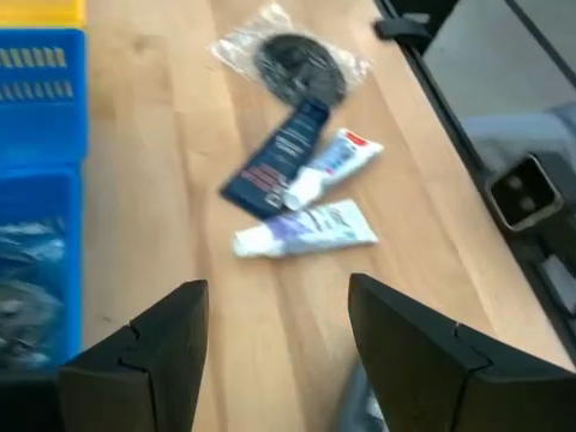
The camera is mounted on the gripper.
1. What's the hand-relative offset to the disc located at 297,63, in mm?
37mm to the right, 69mm up, 262mm forward
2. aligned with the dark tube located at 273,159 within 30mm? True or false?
True
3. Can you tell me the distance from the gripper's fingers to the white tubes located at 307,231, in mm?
145mm
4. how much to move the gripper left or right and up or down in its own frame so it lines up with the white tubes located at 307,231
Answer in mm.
32mm to the right, 36mm down
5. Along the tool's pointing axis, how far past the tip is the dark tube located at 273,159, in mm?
179mm
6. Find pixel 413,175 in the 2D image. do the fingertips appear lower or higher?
Lower
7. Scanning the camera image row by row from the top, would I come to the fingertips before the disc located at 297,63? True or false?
False
